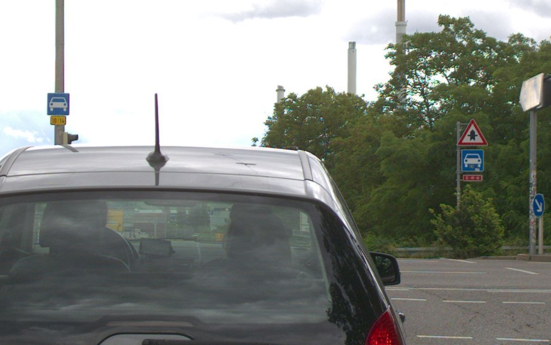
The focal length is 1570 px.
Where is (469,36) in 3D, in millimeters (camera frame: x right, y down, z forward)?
(8996, -6266, 73111)

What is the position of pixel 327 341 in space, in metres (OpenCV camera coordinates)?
(0.15, 0.48, 4.50)

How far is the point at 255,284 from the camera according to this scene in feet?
14.9

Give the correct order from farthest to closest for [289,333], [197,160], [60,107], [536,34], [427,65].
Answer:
[427,65]
[536,34]
[60,107]
[197,160]
[289,333]

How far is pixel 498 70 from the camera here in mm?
69540

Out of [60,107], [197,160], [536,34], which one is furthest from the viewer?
[536,34]

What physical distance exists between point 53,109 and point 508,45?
35161 mm

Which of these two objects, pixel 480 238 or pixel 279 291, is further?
pixel 480 238

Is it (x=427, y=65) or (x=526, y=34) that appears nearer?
(x=526, y=34)

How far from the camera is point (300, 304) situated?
449cm

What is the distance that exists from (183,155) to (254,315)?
94 cm

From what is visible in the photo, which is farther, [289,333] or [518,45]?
[518,45]

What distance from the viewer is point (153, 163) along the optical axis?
4.80 m

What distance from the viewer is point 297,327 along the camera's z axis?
4.40 metres

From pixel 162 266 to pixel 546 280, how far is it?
15537 millimetres

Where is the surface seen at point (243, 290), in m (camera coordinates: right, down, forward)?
(-0.09, 0.34, 4.53)

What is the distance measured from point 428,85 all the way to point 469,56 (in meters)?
2.48

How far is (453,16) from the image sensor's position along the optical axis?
7425cm

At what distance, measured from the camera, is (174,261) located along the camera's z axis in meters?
6.75

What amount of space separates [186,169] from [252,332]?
67 centimetres

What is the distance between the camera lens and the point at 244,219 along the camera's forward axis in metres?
4.54

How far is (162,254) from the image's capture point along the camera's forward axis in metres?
6.67

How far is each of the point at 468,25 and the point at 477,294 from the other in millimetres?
55787
